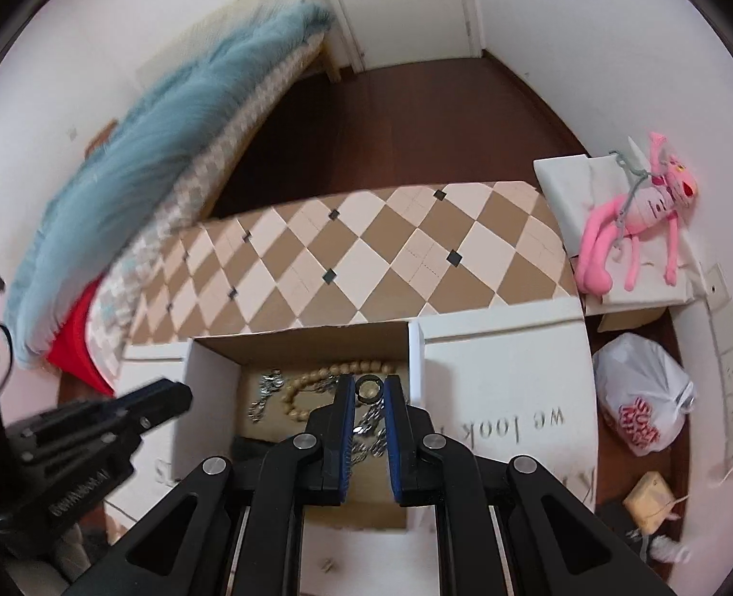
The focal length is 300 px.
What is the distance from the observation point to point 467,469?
6.2cm

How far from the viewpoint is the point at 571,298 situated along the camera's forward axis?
21.1cm

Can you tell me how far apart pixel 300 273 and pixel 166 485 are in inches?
11.33

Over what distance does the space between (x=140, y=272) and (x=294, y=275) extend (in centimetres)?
34.8

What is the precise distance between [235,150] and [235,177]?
30.93 inches

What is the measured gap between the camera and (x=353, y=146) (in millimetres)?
1161

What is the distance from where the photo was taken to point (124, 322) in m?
0.37

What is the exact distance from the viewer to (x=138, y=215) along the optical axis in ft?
1.39

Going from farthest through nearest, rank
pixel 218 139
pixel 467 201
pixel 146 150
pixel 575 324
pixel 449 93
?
pixel 449 93 → pixel 218 139 → pixel 146 150 → pixel 467 201 → pixel 575 324

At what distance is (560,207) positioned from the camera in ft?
1.79

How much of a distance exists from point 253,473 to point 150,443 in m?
0.32

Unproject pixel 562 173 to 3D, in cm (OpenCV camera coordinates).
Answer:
(47.7, -31.0, 55.9)

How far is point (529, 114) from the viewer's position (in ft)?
3.39

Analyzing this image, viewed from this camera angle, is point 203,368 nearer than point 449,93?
Yes

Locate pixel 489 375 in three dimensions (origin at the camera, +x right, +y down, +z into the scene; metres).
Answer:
(0.093, 0.058, 0.205)

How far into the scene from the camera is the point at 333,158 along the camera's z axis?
45.36 inches

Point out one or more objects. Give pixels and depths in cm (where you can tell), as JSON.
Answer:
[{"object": "white plastic bag", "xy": [644, 399]}, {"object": "pink plush toy", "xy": [634, 221]}, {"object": "thick dark ring", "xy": [369, 401]}, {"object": "beads", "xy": [322, 373], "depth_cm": 23.2}]

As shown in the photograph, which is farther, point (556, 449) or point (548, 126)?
point (548, 126)
